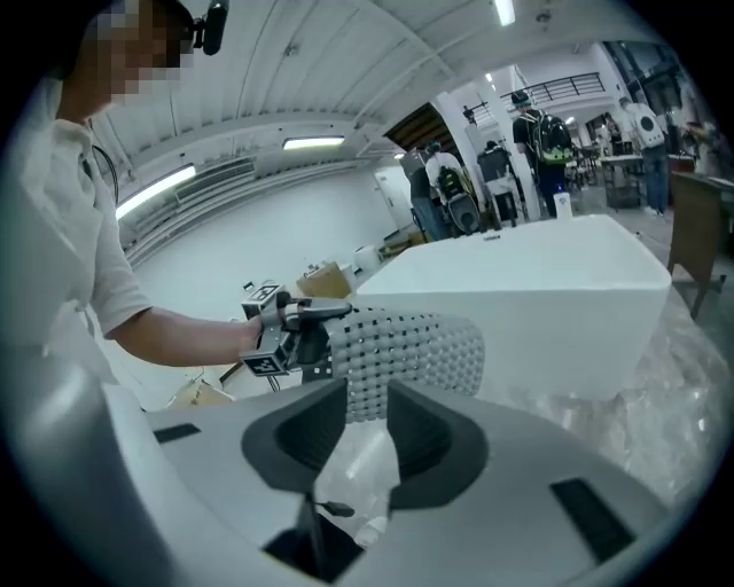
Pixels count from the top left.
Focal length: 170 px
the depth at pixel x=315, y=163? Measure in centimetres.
336.9 centimetres.
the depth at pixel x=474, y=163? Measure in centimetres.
270.0 centimetres.
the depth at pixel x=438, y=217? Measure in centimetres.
268.6 centimetres.
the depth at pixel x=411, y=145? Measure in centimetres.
340.8 centimetres.
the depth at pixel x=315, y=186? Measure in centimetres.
354.2 centimetres.
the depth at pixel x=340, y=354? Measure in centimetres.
23.9 centimetres.
